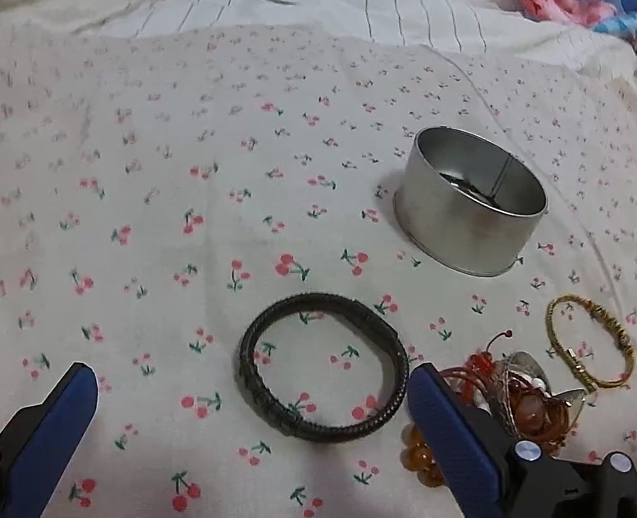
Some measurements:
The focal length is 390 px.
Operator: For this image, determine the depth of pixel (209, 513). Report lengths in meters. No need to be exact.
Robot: 0.12 meters.
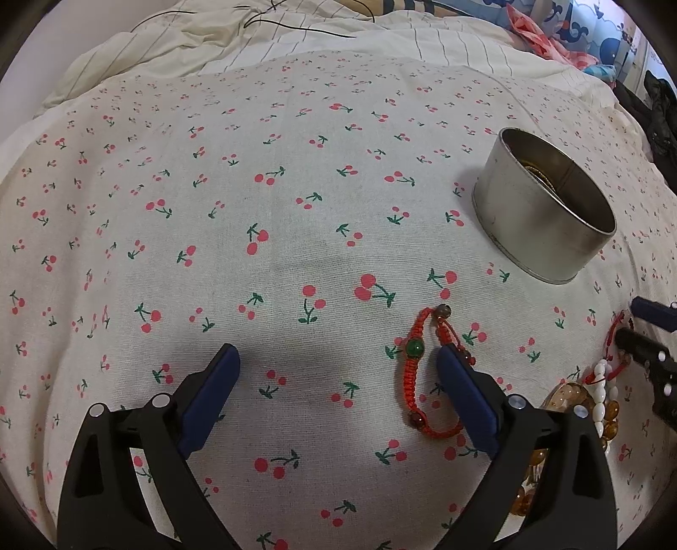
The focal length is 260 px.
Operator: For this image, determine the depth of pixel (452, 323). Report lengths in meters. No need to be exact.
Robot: 0.11 meters.
